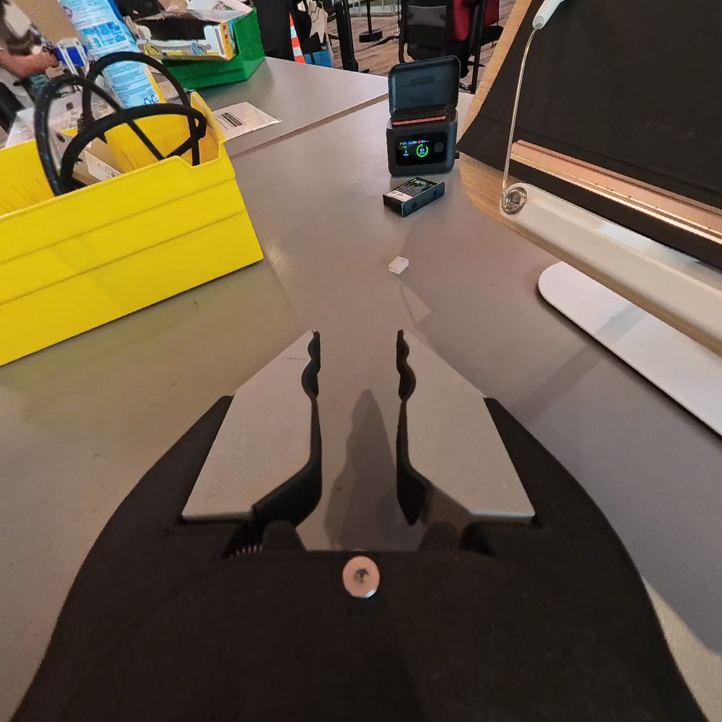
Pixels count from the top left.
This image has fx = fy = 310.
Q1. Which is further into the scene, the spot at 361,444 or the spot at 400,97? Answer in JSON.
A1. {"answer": "spot at 400,97"}

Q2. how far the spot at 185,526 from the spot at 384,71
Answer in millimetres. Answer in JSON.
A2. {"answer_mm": 4876}

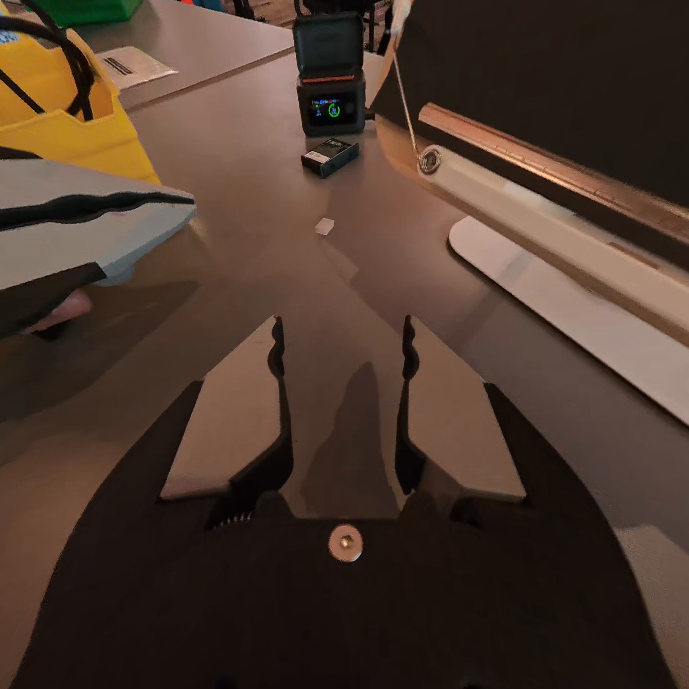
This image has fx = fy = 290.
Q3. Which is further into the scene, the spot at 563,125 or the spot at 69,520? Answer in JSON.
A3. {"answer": "spot at 69,520"}

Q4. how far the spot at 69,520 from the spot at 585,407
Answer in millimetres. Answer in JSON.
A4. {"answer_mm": 296}

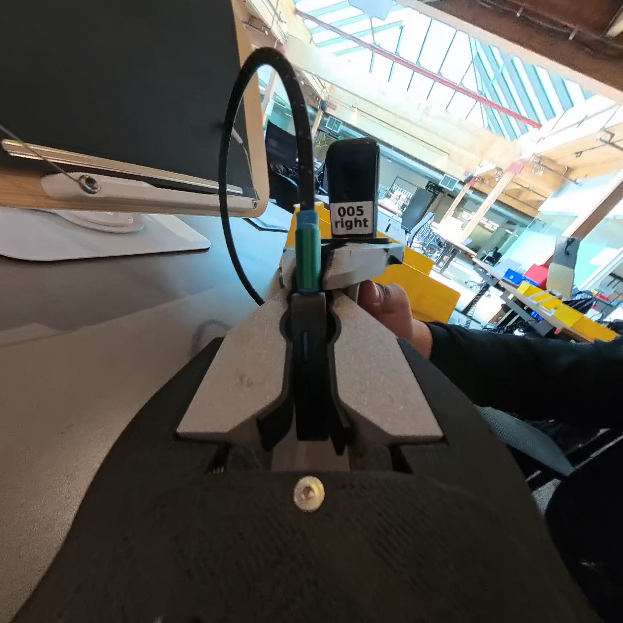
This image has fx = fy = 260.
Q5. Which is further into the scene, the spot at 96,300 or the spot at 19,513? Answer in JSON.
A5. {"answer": "spot at 96,300"}

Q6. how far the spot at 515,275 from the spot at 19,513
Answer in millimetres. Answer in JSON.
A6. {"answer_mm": 3820}

